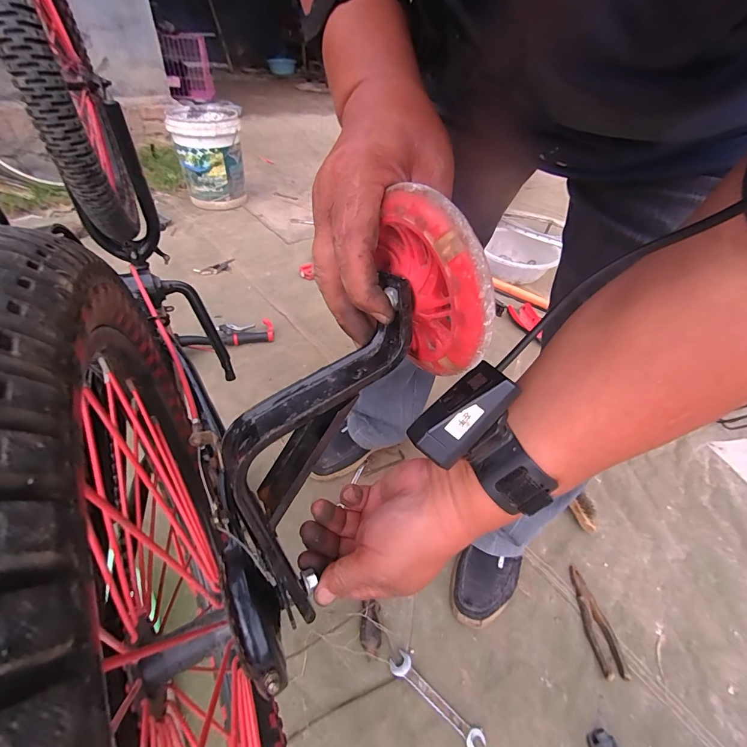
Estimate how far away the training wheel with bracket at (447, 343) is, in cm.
21.3
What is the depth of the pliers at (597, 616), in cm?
63.5
